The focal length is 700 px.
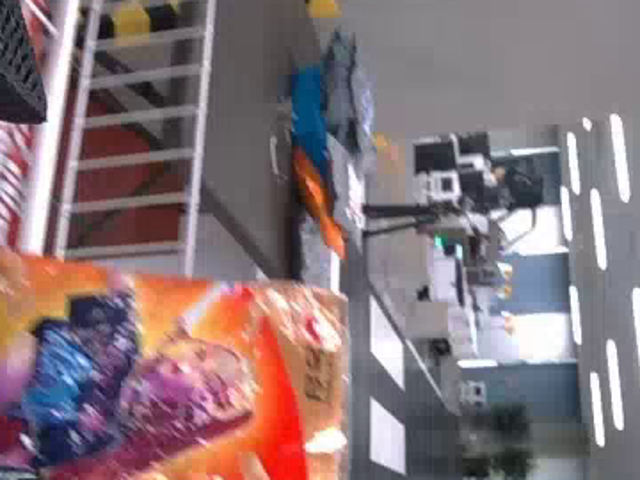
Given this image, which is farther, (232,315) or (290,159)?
(290,159)

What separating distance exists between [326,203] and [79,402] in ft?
4.039

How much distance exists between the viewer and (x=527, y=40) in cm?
194.7

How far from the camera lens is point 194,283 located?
12.17 inches

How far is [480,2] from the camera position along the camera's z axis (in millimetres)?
1872

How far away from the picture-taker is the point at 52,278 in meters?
0.284

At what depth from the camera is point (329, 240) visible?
151.3cm

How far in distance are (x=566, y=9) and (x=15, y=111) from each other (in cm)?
191.8

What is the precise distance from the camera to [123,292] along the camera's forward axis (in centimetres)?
29.1

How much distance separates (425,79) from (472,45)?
7.23 inches

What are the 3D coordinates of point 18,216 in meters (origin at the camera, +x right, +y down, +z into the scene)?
(-0.168, -0.013, 0.394)

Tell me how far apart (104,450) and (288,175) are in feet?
4.067

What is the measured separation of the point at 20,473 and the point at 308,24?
5.154 ft

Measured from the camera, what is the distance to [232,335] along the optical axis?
303 millimetres

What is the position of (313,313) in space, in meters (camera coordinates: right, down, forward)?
(-0.003, 0.035, 0.332)

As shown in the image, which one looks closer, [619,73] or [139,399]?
[139,399]

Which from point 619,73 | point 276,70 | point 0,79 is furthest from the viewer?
point 619,73

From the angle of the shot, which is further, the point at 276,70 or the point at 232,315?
the point at 276,70

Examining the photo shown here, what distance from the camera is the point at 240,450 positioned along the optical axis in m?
0.281

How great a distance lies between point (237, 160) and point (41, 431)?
98.1 centimetres

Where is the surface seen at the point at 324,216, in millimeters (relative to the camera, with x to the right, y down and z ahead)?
(9, -48, 1468)

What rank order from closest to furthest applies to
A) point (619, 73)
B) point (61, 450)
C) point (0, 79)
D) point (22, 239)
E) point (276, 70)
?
point (0, 79), point (61, 450), point (22, 239), point (276, 70), point (619, 73)

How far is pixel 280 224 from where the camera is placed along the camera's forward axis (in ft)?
4.631
